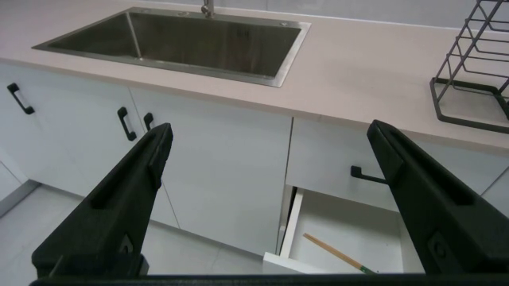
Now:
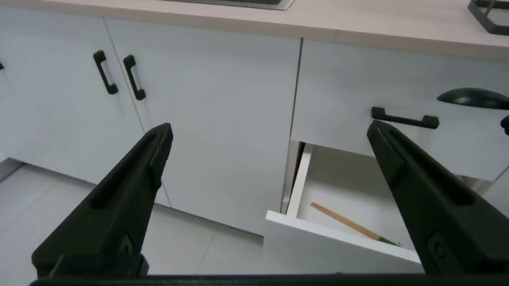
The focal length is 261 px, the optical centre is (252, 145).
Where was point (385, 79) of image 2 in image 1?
[361, 148]
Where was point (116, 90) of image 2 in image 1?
[135, 137]
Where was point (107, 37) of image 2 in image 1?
[130, 99]
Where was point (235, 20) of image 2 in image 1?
[239, 100]
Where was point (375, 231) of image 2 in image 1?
[358, 261]
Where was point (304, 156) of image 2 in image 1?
[297, 196]
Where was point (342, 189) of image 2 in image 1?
[330, 220]
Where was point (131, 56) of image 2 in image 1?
[150, 114]
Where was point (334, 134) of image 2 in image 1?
[321, 183]
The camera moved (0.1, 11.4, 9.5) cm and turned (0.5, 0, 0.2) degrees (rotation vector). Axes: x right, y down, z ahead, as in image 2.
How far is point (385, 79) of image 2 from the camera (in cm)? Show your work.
Match in image 1: (361, 148)
Lens distortion: small
Corrected for the turn = (361, 148) rotated by (-0.5, 0, -0.2) degrees = (361, 150)
Parallax in y = 150 - 79 = 71 px
Pixels from centre = 150 - 145 = 5 px
Depth = (focal length · move down - pixels from centre · move ahead) / parallax = (261 · 11.4 - 5 · 9.5) / 71 = (2975.4 - 47.5) / 71 = 2927.9 / 71 = 41.2 cm
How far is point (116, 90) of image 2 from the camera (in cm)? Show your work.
Match in image 1: (135, 137)
Lens distortion: small
Corrected for the turn = (135, 137) rotated by (-0.5, 0, -0.2) degrees = (135, 140)
Parallax in y = 140 - 90 = 50 px
Pixels from centre = 140 - 145 = -5 px
Depth = (focal length · move down - pixels from centre · move ahead) / parallax = (261 · 11.4 - (-5) · 9.5) / 50 = (2975.4 - (-47.5)) / 50 = 3022.9 / 50 = 60.5 cm
